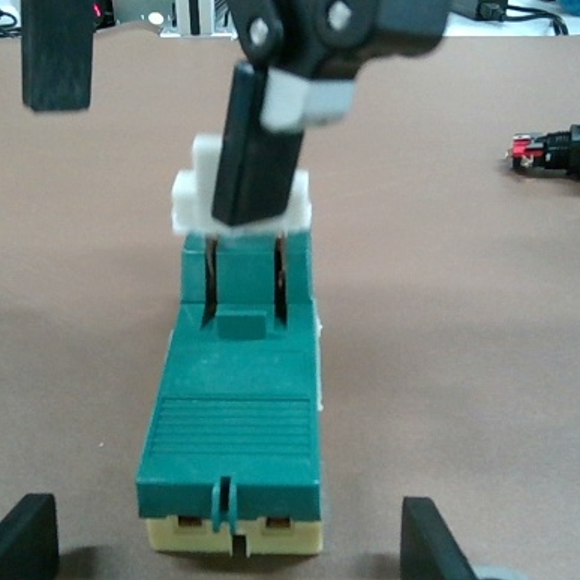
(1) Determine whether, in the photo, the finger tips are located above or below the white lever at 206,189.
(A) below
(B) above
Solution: (A) below
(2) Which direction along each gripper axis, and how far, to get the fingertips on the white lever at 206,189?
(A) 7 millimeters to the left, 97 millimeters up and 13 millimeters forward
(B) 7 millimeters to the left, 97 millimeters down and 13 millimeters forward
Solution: (A) 7 millimeters to the left, 97 millimeters up and 13 millimeters forward
